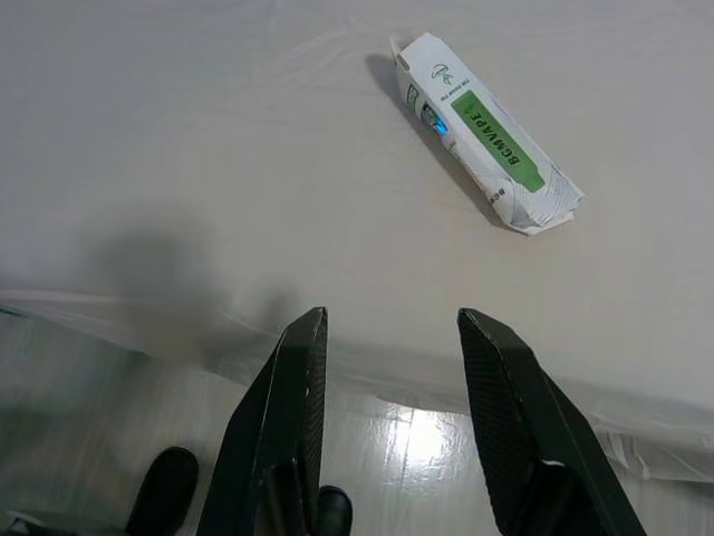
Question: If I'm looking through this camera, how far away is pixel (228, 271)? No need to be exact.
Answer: 292 millimeters

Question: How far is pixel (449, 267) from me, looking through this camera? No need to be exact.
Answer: 282 millimeters

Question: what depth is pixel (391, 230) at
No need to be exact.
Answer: 290 millimeters

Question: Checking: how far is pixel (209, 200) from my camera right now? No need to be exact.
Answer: 301 millimeters

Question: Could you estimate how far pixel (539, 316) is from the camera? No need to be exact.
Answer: 274 millimeters

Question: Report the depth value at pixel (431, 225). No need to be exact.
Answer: 289 millimeters

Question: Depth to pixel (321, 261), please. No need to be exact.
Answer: 288 millimeters

